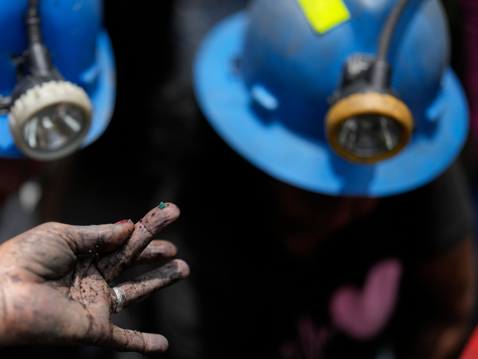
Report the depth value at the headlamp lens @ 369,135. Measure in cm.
55 cm
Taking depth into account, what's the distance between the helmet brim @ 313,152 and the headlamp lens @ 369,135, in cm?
8 cm
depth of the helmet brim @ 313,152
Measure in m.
0.62 m
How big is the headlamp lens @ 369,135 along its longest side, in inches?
2 in
